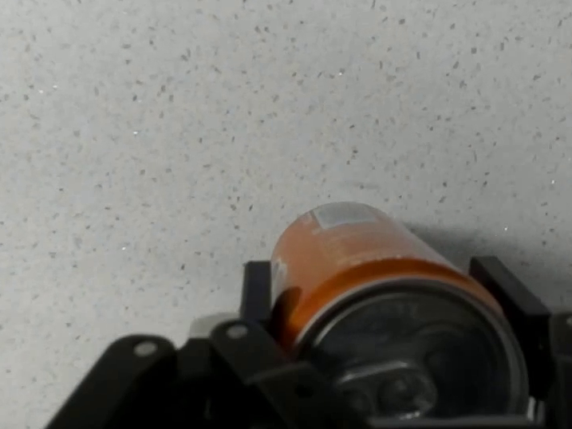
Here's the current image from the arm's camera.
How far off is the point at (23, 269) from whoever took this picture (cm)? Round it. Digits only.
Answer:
29
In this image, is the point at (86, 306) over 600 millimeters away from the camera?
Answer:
No
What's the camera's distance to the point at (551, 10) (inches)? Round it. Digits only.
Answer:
10
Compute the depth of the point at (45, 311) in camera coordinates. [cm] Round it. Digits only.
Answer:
29
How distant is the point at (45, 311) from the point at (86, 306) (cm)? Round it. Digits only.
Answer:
2
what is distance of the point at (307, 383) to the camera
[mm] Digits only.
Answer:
98
